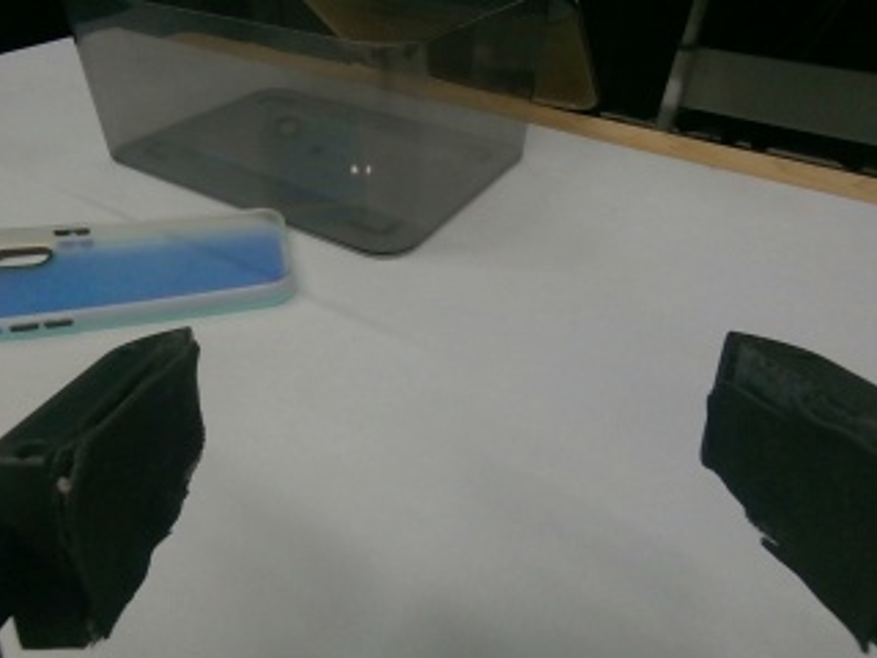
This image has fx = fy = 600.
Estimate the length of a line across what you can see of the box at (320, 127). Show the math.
Actual size ≈ 25.1 cm
Edges: (102, 127), (524, 127)
Apparent size = 524 - 102 = 422 px
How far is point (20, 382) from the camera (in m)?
0.224
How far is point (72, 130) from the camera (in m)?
0.413
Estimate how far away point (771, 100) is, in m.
1.452
